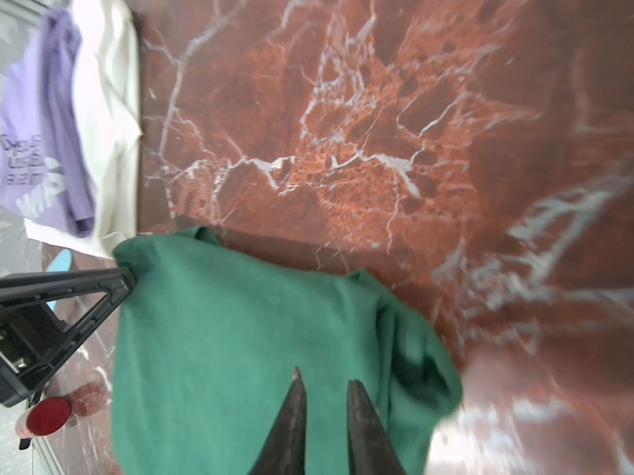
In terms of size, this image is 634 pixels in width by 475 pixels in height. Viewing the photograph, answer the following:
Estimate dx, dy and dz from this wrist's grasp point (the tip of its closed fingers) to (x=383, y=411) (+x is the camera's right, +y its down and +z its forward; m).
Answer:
(0.026, 0.016, 0.015)

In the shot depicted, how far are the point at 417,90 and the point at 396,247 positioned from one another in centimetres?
6.9

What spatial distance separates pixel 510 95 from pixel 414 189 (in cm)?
4.8

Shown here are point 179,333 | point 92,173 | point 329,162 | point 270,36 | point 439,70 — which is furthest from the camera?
point 92,173

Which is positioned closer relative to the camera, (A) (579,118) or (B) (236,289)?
(A) (579,118)

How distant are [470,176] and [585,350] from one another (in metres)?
0.071

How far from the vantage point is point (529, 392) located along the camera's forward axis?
4.00 inches

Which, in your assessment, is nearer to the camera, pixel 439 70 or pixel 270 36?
pixel 439 70

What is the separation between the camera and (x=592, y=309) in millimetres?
91

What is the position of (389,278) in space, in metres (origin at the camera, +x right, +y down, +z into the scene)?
(0.036, 0.019, 0.132)

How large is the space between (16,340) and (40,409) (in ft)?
1.195

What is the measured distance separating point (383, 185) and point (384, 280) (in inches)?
1.75

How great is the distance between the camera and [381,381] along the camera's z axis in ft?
0.368

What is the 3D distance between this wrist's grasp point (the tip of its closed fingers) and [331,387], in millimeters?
34

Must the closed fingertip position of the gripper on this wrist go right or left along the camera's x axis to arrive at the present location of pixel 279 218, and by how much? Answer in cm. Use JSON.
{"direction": "left", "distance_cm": 2.5}

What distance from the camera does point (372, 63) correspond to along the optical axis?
0.440 ft

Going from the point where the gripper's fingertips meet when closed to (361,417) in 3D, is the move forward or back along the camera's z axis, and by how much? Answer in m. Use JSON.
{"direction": "back", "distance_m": 0.021}

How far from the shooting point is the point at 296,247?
0.165 m

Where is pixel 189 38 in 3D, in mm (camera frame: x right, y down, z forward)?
(-104, -153, 222)

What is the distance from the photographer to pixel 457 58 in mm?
113

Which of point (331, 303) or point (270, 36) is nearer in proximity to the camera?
point (331, 303)

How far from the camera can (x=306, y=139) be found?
0.520 feet

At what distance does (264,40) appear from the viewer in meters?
0.175

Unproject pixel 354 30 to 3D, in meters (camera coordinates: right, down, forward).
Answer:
(0.019, -0.101, 0.139)

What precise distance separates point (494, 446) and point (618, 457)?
3.7cm

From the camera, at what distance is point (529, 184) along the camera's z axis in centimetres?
10.0

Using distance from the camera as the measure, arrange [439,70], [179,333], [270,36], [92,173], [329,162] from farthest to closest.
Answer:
[92,173] > [179,333] > [270,36] > [329,162] > [439,70]
